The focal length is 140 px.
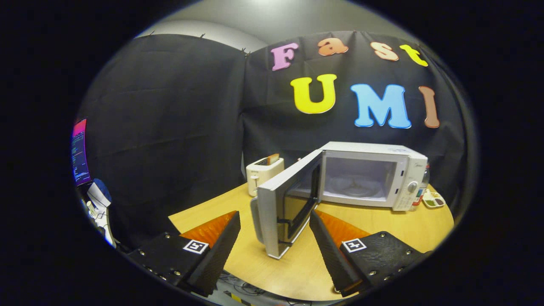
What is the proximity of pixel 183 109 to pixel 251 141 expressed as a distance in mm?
593

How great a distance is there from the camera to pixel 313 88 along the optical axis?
30.39 inches

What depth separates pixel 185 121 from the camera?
698 millimetres

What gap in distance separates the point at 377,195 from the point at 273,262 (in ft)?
1.51

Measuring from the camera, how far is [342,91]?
2.206 feet

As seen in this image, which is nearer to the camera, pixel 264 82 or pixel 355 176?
pixel 355 176

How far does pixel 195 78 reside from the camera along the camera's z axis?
2.183 ft

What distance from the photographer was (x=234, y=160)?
1.06 meters

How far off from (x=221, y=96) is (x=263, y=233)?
1.02m

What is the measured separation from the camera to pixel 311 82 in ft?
2.52

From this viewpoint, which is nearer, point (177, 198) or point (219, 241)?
point (219, 241)

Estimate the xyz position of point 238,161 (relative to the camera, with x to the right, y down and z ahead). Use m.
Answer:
(-0.301, 0.030, 1.088)

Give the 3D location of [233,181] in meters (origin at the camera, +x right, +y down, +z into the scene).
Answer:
(-0.338, 0.213, 1.064)

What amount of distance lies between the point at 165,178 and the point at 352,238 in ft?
2.91

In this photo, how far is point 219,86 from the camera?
0.84 m

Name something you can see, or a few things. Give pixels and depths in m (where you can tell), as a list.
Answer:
- toaster (262, 172): 0.549 m
- round wooden tabletop (382, 225): 0.280 m
- small paint palette (433, 199)
- microwave door (285, 210): 0.228 m

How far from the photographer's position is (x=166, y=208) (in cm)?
60.7

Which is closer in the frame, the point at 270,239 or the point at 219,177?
the point at 270,239
